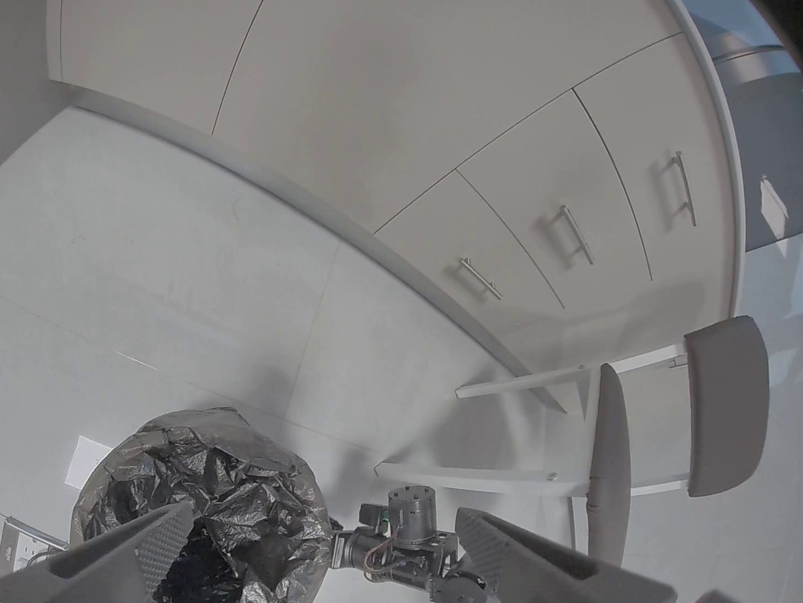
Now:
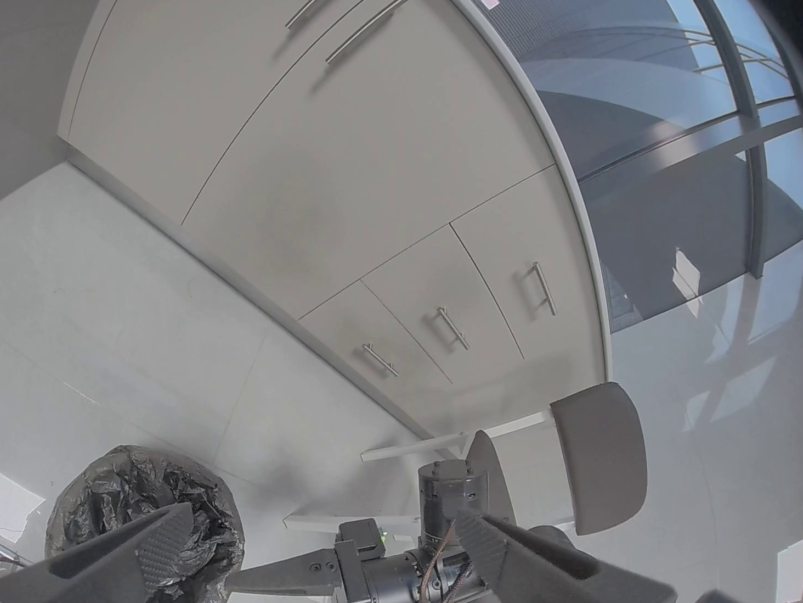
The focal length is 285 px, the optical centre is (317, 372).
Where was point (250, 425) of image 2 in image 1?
[326, 366]
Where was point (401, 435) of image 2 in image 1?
[498, 371]
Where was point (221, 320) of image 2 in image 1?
[279, 244]
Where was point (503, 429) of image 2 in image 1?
[630, 364]
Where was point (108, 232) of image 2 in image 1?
[129, 164]
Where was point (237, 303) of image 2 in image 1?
[296, 223]
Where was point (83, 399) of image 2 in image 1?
[121, 358]
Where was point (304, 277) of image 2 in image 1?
[378, 174]
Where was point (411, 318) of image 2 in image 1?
[522, 222]
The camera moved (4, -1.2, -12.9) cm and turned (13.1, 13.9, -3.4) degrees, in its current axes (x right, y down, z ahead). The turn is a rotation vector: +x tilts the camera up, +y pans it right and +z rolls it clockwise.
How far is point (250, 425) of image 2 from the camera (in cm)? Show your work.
Match in image 1: (326, 366)
Lens distortion: small
With the camera's turn undone = (326, 366) rotated by (-13.1, -13.9, 3.4) degrees = (253, 431)
Shift in y = 431 − 425 = 6 px, too small to triangulate
Estimated depth ≈ 68.9 cm
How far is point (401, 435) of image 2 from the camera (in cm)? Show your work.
Match in image 1: (498, 371)
Lens distortion: too large to triangulate
Estimated depth ≈ 115.2 cm
